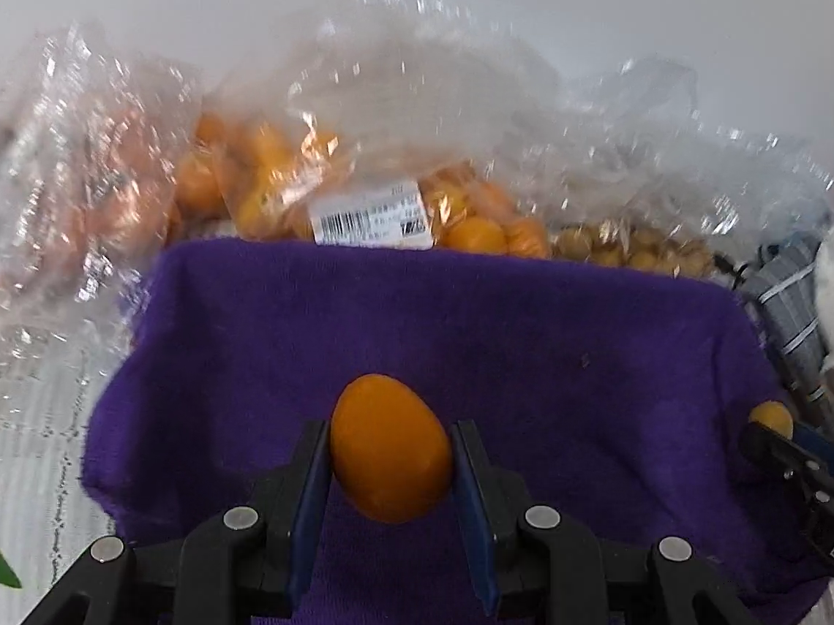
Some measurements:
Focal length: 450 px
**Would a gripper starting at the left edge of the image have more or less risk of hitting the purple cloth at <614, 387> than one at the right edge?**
Less

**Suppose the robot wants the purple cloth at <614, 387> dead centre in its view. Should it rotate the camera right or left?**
Right

